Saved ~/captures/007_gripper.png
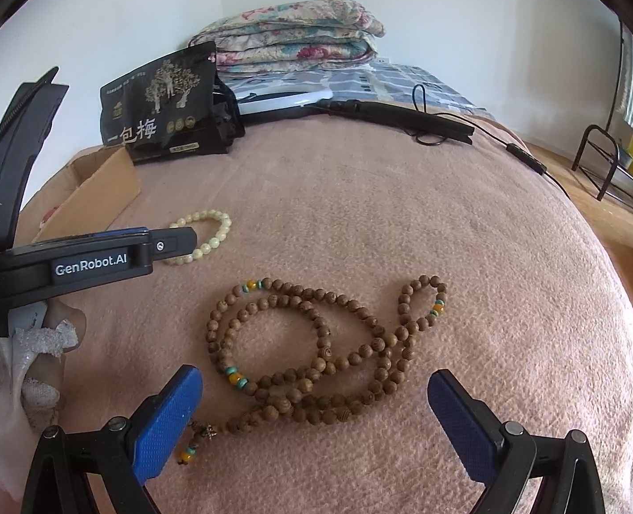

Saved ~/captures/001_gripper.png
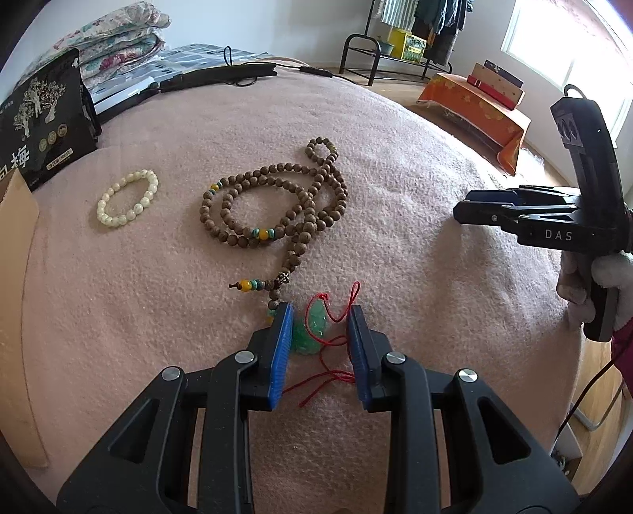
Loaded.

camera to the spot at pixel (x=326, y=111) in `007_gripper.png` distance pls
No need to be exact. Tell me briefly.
Estimated at 376 mm.

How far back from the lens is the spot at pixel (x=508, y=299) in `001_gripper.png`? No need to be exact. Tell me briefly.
It's roughly 145 mm from the lens.

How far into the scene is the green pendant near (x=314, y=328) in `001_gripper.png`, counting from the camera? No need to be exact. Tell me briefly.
Approximately 116 mm.

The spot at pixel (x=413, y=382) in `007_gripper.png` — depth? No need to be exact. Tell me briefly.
Roughly 116 mm from the viewpoint.

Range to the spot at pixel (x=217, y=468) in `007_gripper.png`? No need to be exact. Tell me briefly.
90 mm or so.

